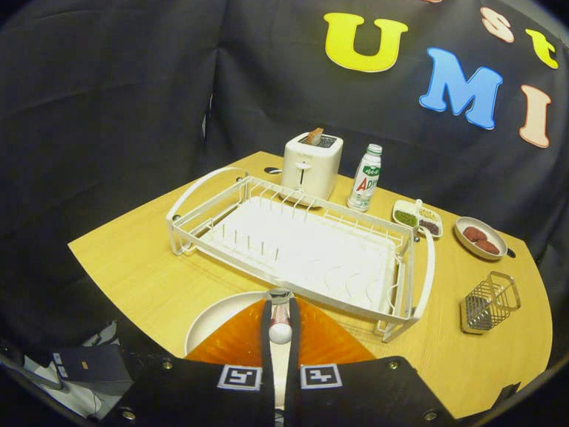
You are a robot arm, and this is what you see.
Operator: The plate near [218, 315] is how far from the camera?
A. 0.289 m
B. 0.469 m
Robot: A. 0.289 m
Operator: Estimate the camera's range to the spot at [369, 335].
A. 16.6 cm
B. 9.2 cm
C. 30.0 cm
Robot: C. 30.0 cm
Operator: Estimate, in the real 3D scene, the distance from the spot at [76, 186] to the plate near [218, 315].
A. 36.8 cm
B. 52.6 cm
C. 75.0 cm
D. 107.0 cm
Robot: C. 75.0 cm
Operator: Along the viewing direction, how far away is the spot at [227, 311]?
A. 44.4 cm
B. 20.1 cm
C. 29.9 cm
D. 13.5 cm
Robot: C. 29.9 cm
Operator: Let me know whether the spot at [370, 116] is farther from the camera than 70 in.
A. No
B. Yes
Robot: A. No
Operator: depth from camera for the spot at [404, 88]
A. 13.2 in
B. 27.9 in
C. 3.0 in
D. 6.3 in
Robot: B. 27.9 in
